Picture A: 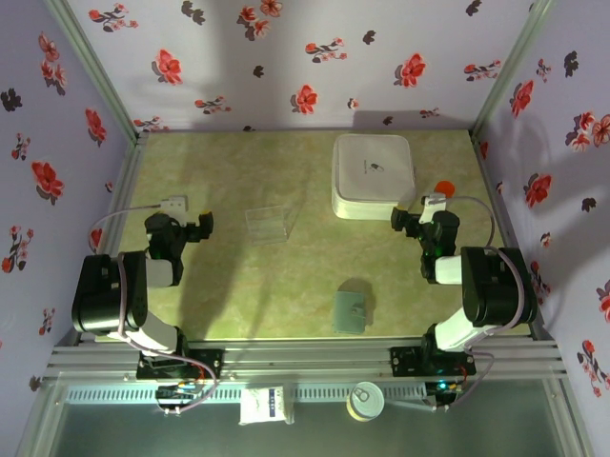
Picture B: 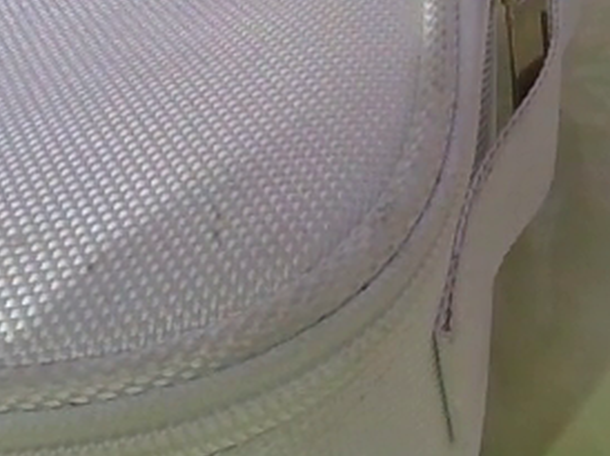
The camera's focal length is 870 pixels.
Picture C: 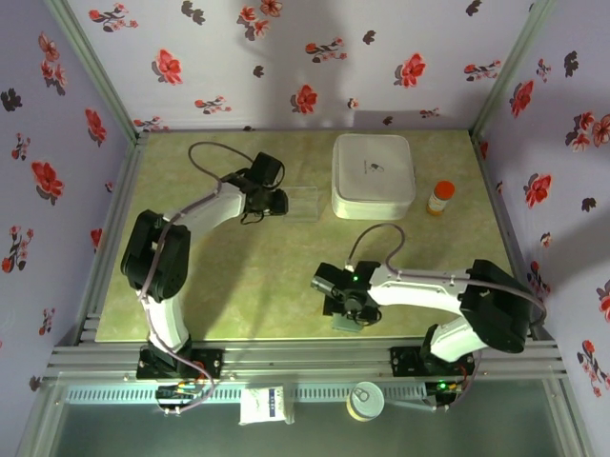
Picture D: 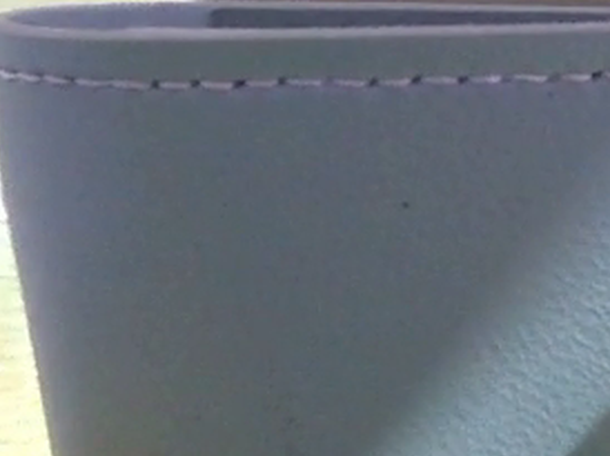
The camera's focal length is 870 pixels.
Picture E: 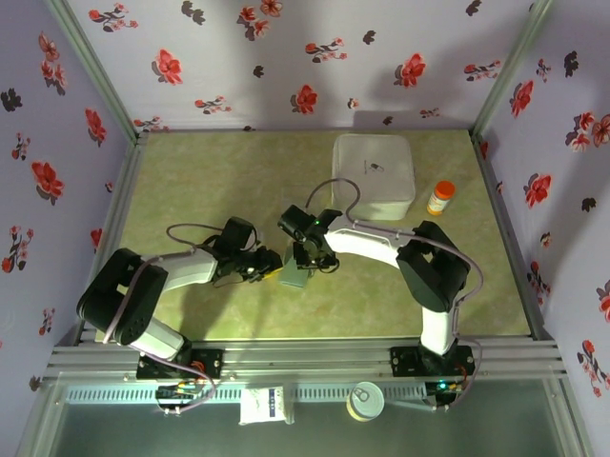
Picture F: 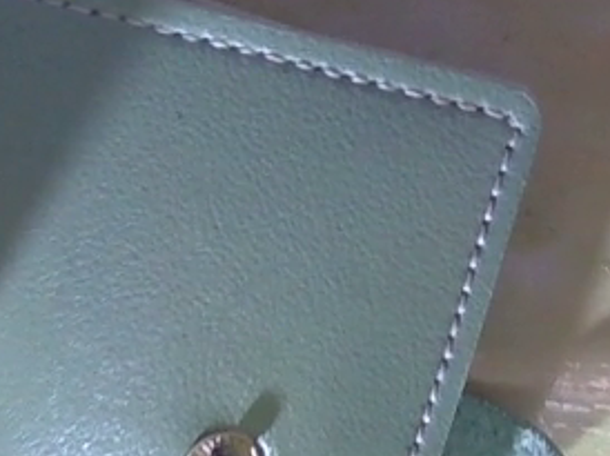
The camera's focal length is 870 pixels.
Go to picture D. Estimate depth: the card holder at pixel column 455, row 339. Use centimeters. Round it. around 6cm
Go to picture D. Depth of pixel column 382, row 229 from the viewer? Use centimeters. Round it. around 6cm
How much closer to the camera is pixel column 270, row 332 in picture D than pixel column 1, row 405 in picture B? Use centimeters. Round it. 3cm
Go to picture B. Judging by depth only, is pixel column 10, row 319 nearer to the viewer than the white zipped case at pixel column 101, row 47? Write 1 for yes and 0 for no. 1
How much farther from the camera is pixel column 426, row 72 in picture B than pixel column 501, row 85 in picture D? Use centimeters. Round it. 6cm
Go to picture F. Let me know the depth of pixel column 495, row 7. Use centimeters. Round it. around 10cm
